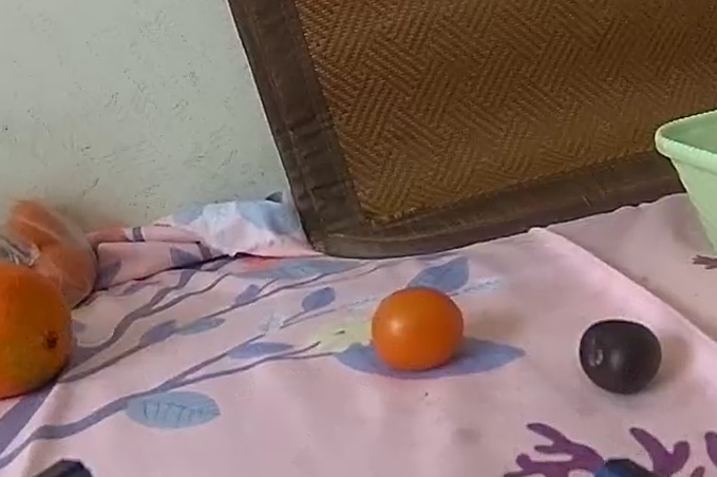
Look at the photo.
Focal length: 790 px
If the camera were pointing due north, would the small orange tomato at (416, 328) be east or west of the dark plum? west
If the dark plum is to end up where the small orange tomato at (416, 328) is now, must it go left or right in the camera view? left
